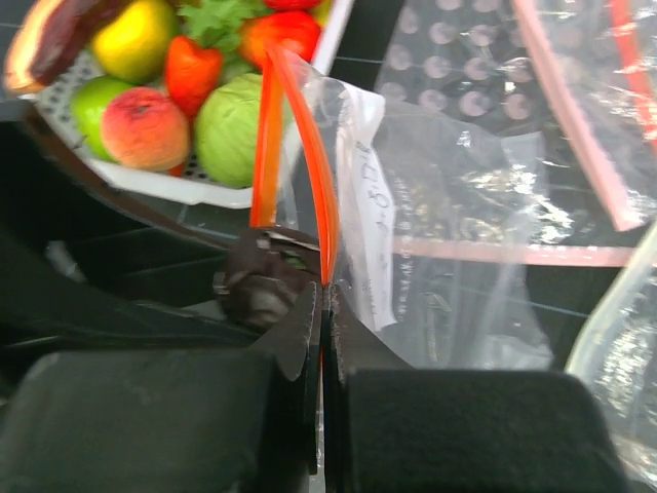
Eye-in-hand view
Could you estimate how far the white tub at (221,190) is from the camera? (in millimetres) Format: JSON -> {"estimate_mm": 287}
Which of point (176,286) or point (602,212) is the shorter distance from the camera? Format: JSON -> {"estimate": "point (176,286)"}
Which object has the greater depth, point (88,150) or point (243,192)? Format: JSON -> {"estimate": "point (88,150)"}
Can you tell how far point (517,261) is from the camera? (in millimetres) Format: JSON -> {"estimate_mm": 338}
